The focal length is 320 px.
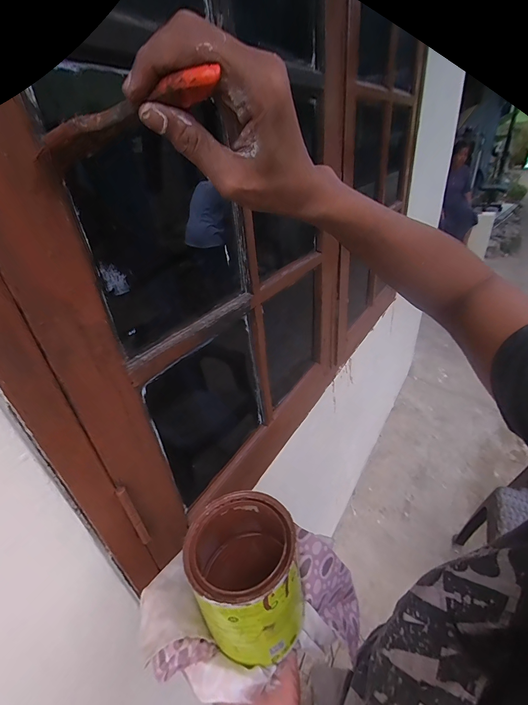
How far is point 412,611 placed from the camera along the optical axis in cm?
26.1

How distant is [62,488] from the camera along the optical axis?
313 millimetres

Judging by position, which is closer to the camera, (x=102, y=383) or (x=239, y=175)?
(x=239, y=175)

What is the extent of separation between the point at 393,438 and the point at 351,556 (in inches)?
31.76

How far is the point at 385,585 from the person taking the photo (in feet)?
4.08

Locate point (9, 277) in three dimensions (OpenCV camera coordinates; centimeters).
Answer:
(-19.1, -5.7, 23.7)

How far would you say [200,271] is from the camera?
0.47m

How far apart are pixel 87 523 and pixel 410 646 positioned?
12.89 inches

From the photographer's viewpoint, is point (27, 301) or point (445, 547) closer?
point (27, 301)

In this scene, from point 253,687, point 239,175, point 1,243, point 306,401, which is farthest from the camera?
point 306,401

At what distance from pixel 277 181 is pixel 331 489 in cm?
136.7

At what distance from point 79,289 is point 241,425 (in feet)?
5.74

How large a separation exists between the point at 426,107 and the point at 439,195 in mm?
1435

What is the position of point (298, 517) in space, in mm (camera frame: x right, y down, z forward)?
(141, 678, 1299)

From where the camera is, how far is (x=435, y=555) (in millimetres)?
1374

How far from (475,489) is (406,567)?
1.869ft

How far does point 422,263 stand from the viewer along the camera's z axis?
285 mm

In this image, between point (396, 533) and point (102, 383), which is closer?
point (102, 383)

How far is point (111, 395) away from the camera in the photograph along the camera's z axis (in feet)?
1.07

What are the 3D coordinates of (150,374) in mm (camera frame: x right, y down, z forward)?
(-133, 26, 367)

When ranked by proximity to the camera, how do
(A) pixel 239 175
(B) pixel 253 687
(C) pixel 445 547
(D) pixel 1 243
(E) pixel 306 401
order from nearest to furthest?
(A) pixel 239 175 < (D) pixel 1 243 < (B) pixel 253 687 < (E) pixel 306 401 < (C) pixel 445 547

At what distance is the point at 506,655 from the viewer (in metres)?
0.17

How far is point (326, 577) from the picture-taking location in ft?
1.21
